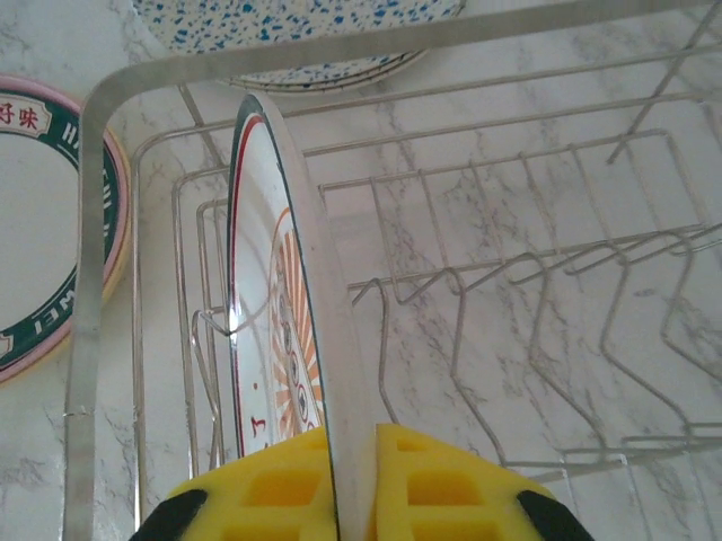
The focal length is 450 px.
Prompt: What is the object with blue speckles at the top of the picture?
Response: A speckled plate

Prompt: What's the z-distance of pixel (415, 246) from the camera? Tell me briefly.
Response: About 27.0 cm.

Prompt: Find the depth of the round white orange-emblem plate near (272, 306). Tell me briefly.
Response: About 17.6 cm.

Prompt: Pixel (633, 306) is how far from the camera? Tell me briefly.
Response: It's 25.8 cm away.

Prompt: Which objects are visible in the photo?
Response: Plates, a wire dish rack, yellow gripper fingers and a marbled surface

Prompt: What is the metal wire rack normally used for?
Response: Holding dishes to dry

